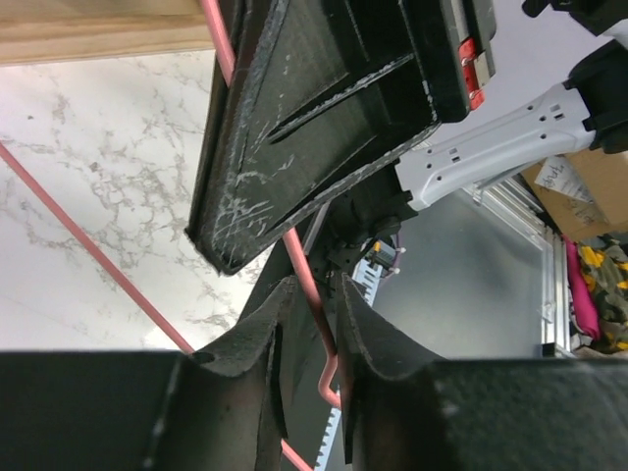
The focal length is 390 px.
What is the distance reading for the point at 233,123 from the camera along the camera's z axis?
9.5cm

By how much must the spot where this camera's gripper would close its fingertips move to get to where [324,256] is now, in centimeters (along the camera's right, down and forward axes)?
(0.8, 0.8, 38.1)

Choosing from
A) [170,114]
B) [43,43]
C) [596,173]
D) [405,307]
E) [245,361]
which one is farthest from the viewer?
[596,173]

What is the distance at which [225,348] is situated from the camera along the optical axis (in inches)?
3.19

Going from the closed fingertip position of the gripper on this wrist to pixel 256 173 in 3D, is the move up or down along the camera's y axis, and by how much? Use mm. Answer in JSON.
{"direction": "up", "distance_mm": 35}

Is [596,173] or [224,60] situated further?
[596,173]

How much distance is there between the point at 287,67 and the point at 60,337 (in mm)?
382

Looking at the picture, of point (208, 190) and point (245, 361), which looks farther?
point (208, 190)

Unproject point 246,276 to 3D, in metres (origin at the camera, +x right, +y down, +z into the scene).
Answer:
(-0.091, 0.049, 0.481)

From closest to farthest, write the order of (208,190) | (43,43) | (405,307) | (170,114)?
1. (208,190)
2. (43,43)
3. (170,114)
4. (405,307)

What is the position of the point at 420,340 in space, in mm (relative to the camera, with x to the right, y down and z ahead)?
(152, 155, 579)

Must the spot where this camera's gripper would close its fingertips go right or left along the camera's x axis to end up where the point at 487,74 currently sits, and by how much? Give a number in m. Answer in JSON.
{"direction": "right", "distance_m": 0.053}

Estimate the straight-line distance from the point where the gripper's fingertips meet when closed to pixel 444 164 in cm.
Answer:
32.7

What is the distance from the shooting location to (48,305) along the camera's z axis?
36.7 centimetres

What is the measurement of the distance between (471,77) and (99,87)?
499 mm

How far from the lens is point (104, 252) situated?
409mm

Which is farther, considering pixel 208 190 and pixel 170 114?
pixel 170 114

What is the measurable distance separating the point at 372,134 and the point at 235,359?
0.267 ft

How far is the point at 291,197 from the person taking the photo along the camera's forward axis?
109mm

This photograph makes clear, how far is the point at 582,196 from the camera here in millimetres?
833

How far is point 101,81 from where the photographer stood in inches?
18.80

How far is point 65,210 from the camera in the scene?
1.325 ft

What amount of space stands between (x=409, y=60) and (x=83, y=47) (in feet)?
1.63

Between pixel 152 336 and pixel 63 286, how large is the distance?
10.0 cm

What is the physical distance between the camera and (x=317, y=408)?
460mm

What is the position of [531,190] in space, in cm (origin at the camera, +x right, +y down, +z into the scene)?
(50.1, -10.9, 90.4)

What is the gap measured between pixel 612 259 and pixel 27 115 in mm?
1266
